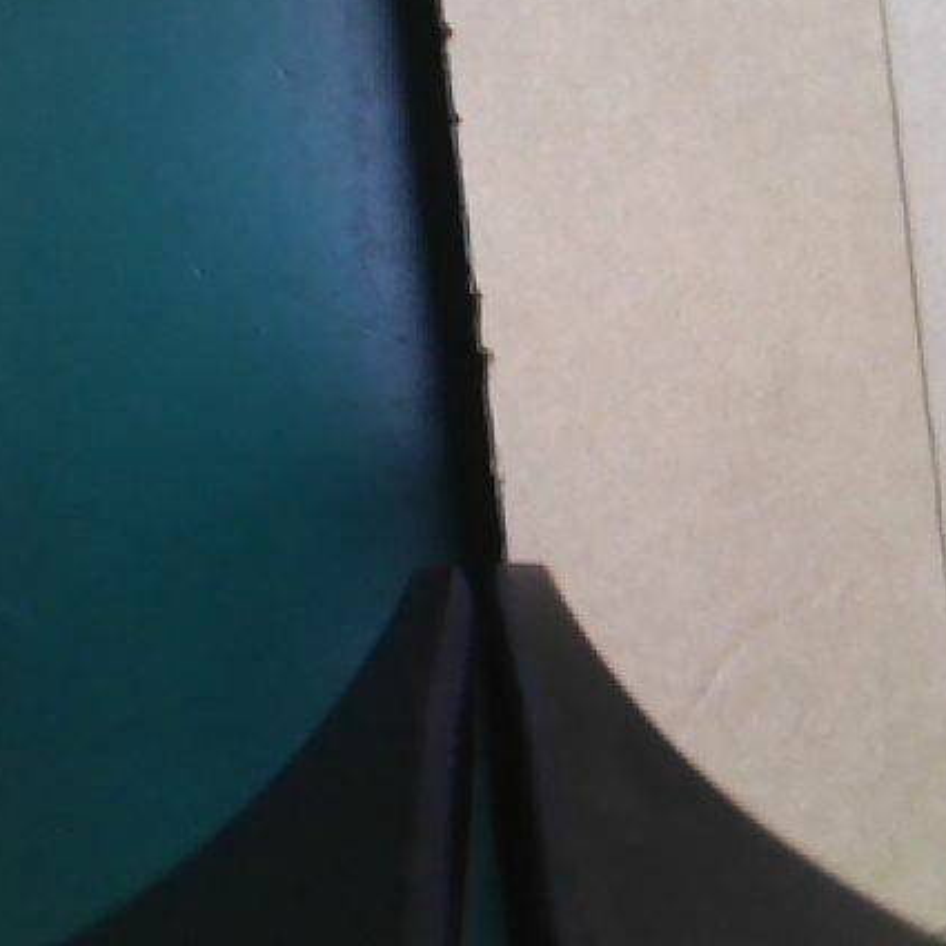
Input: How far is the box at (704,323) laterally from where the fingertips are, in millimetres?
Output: It comes to 45 mm to the right.
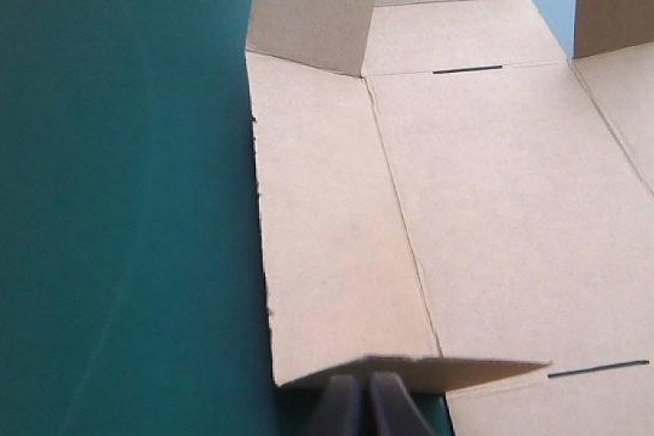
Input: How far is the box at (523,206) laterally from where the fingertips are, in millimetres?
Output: It comes to 113 mm to the right.
